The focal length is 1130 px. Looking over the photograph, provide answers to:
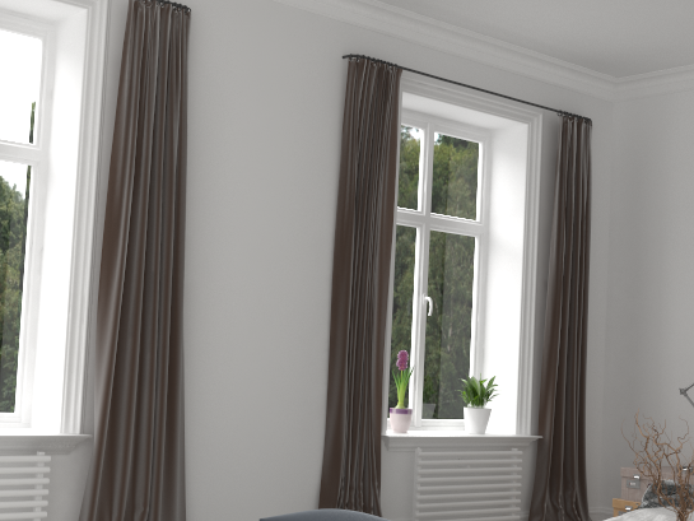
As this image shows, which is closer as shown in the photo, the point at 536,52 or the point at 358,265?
the point at 358,265

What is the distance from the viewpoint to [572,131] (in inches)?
288

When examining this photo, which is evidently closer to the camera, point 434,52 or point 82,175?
point 82,175

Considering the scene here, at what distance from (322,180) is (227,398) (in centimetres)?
128

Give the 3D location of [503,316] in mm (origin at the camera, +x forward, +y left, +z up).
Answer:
(7223, -975, -354)

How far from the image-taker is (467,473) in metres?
6.71

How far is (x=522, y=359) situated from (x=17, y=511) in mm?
3474

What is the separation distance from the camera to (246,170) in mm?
5658

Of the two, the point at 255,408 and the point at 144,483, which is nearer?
the point at 144,483

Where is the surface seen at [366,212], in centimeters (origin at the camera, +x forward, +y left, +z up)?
(615, -10, 26)

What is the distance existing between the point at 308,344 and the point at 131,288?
120 cm

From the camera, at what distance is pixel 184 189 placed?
5.25m

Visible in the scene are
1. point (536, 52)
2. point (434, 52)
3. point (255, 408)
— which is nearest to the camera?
point (255, 408)

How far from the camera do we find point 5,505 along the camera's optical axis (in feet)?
15.0

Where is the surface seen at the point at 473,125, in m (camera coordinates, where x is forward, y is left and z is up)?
(7.32, -0.79, 0.86)

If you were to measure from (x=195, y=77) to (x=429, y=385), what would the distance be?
2600 millimetres

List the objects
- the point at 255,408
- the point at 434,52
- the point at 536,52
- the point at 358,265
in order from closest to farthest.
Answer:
1. the point at 255,408
2. the point at 358,265
3. the point at 434,52
4. the point at 536,52

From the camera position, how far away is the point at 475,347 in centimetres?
730

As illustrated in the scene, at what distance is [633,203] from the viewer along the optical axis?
760 cm

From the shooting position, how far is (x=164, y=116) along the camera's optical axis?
5171 mm

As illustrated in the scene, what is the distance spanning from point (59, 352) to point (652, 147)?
4287 mm

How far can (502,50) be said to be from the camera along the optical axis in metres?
6.97

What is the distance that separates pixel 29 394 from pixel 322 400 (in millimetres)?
1577
